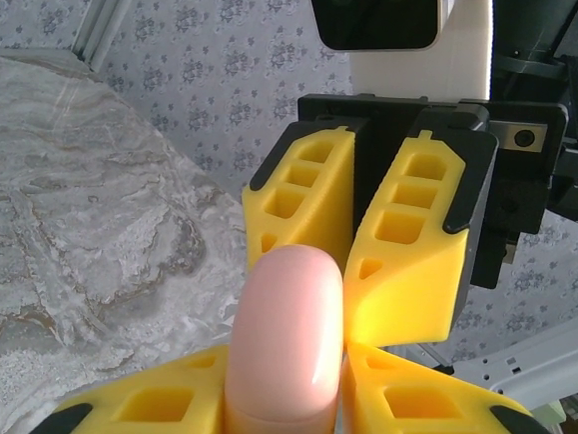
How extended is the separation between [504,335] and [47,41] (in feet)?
3.130

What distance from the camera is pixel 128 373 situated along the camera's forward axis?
0.359 meters

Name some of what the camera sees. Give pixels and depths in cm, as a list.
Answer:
- case [289, 349]: 6.4 cm

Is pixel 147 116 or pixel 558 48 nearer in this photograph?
pixel 558 48

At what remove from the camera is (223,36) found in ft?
2.186

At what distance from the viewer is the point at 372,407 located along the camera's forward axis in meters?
0.061

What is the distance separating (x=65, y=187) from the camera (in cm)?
45.6

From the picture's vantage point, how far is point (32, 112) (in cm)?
50.4

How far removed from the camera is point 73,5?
0.641 metres

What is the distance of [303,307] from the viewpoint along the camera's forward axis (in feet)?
0.230

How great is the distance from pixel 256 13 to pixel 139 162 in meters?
0.309

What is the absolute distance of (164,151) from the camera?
2.114 feet

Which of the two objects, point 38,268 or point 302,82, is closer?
point 38,268

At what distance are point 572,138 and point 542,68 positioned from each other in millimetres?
36

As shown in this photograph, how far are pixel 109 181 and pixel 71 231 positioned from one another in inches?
4.29

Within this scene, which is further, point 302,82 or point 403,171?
point 302,82

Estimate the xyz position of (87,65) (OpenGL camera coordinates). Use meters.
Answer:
(-0.386, 0.290, -0.732)

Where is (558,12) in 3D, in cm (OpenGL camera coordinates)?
(12.1, 9.1, -17.8)
